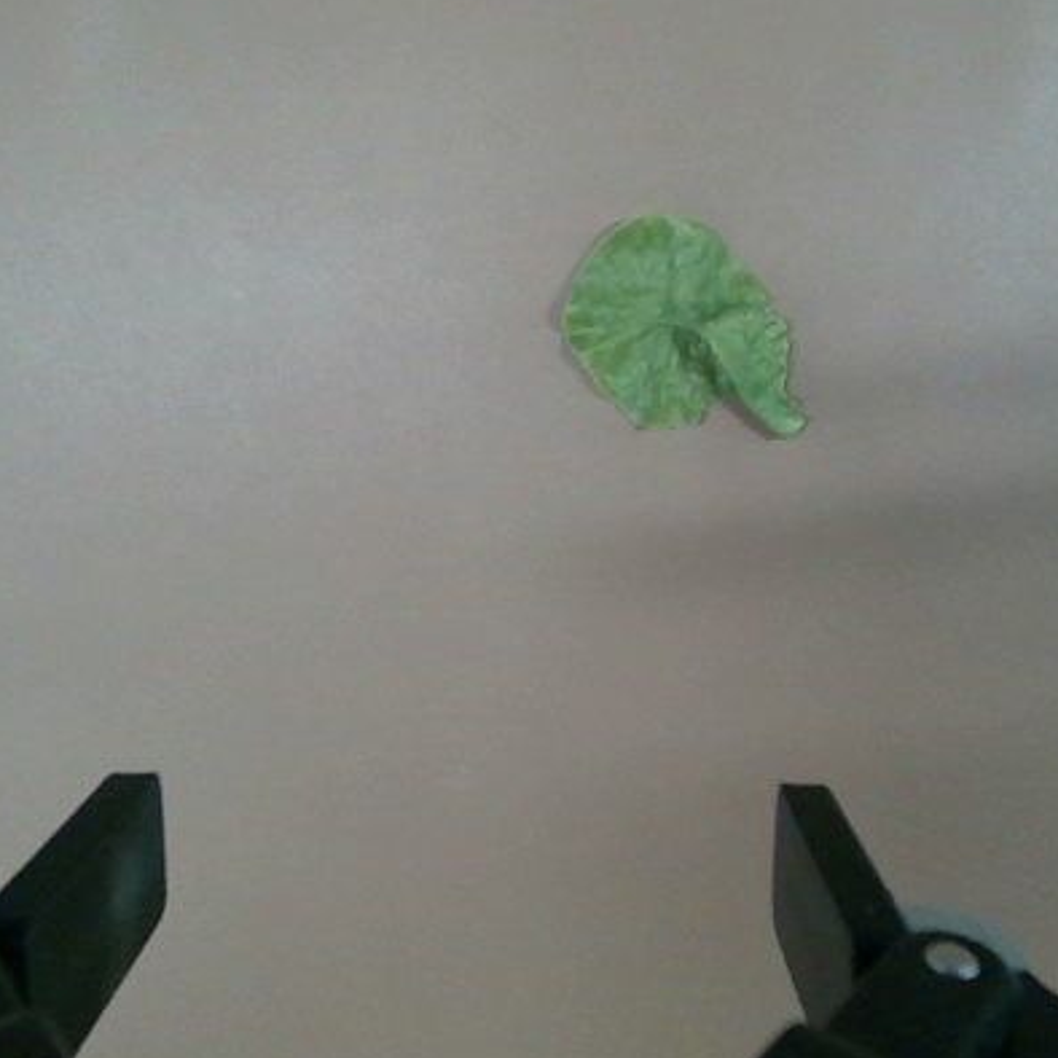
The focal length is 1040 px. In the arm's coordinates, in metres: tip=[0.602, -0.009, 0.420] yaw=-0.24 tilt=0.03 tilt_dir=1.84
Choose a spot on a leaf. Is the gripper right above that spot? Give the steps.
Leaf: pixel (675, 328)
Spot straight below the gripper: (531, 503)
Offset right in the image ~ 0.081 m
Offset up in the image ~ 0.096 m
Image right, in the arm's axes = (cos(yaw), sin(yaw)) = (cos(-0.24), sin(-0.24)) = (0.971, -0.238)
Image up, in the arm's axes = (-sin(yaw), cos(yaw)) = (0.238, 0.971)
Move = offset right * image right + offset up * image up = 0.081 * (0.971, -0.238) + 0.096 * (0.238, 0.971) = (0.101, 0.074) m
New position = tip + move = (0.602, -0.009) + (0.101, 0.074) = (0.703, 0.065) m
Length of the move = sqrt(0.101**2 + 0.074**2) = 0.125 m
Lined up (within 0.02 m)? 0.125 >= 0.02, so no
